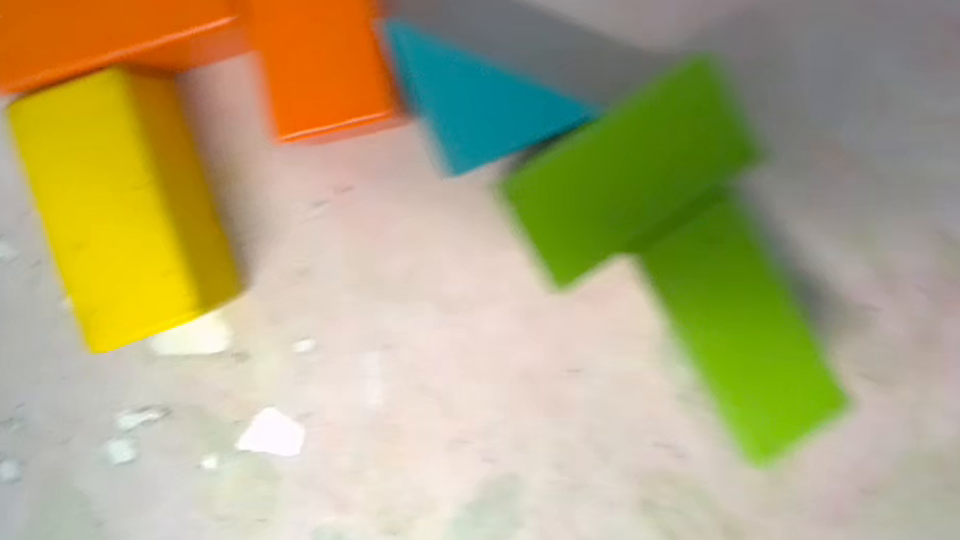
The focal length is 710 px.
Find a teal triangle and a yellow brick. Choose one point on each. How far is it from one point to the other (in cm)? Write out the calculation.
Teal triangle: at (482, 104), depth ≈ 17.0 cm
Yellow brick: at (126, 204), depth ≈ 17.0 cm
Gap across the image ≈ 8.9 cm
Depth gap = 17.0 - 17.0 = 0.0 cm
Distance = √(gap across the image² + depth gap²) = √(8.9² + 0.0²) = 8.9 cm
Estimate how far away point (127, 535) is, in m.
0.198
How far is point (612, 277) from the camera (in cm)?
20.2
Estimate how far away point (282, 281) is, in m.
0.198
